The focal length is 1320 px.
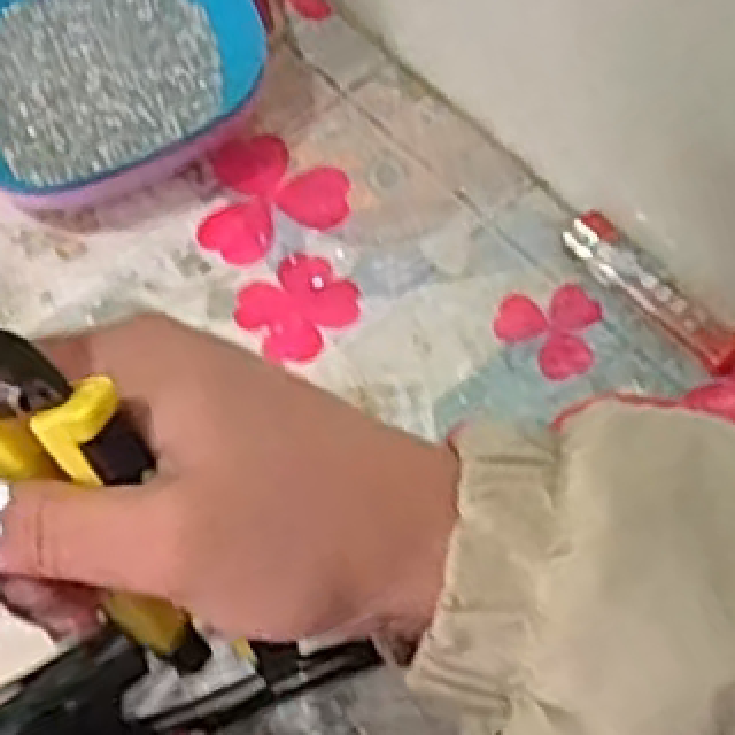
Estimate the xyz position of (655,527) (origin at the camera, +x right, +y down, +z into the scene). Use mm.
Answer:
(62, 34, 282)

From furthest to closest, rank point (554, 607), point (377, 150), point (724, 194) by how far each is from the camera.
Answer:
point (377, 150) > point (724, 194) > point (554, 607)

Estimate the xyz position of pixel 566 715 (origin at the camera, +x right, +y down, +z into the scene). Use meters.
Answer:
(0.043, 0.074, 0.287)

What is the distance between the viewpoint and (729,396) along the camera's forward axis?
0.50 m

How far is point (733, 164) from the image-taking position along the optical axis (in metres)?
0.45

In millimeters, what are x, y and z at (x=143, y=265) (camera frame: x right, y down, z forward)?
(-92, -42, 542)

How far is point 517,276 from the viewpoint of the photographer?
533 mm

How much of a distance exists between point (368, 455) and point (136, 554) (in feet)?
0.17

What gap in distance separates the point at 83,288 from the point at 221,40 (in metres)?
0.13

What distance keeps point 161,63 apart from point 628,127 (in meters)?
0.21

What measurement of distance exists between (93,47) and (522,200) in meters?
0.20

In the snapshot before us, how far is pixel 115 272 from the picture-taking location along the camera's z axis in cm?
54.1

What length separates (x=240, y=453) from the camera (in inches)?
10.81

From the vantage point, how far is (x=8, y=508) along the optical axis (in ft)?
0.95

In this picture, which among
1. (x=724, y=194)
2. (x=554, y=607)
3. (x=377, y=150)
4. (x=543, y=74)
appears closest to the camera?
(x=554, y=607)

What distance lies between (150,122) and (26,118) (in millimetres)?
53

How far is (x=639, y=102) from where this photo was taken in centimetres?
46.9

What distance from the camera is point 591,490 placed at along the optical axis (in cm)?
28.4

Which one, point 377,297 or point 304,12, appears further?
point 304,12

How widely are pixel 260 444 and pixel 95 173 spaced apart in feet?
1.02

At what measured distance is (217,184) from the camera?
560mm

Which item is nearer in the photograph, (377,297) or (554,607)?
(554,607)
